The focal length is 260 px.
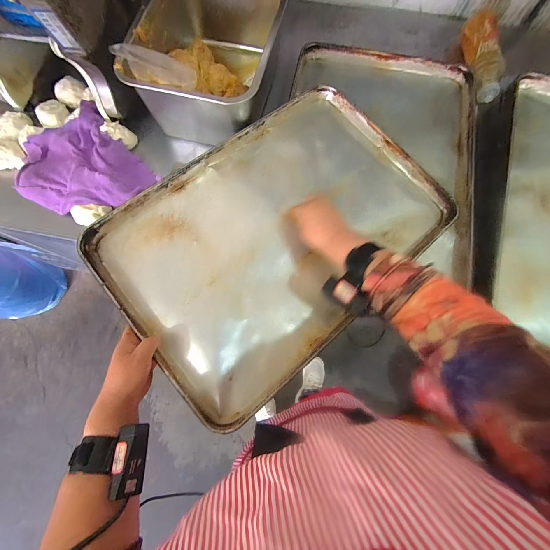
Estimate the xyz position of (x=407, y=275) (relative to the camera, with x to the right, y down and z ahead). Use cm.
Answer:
(16.3, 0.0, 31.2)

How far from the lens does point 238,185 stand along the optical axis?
0.49 meters

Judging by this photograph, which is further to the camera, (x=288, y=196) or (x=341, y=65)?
(x=341, y=65)

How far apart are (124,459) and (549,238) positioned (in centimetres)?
78.5

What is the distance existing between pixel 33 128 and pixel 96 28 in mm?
284

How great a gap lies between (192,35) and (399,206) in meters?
0.65

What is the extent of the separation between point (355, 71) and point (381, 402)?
131.1cm

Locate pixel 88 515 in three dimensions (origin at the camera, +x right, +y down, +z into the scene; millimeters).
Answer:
(-194, 250, 266)

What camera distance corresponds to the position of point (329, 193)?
1.671ft

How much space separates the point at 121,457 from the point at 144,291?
0.756 ft

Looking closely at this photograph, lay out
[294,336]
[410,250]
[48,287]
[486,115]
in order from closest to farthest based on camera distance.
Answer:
[294,336], [410,250], [486,115], [48,287]

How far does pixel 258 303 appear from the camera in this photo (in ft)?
1.46

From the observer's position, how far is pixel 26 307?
47.57 inches

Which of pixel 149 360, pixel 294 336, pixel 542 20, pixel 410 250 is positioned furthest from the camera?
pixel 542 20

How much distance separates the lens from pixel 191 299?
0.43 meters

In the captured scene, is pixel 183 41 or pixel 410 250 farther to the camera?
pixel 183 41

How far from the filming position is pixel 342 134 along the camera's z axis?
563 millimetres

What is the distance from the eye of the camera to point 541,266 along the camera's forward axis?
467 mm

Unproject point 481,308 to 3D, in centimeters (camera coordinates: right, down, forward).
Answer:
(22.0, 3.6, 27.2)

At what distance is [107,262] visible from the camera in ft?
1.45

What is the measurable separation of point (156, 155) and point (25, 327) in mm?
1301

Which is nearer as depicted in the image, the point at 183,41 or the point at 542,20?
the point at 183,41

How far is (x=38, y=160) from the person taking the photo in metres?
0.55
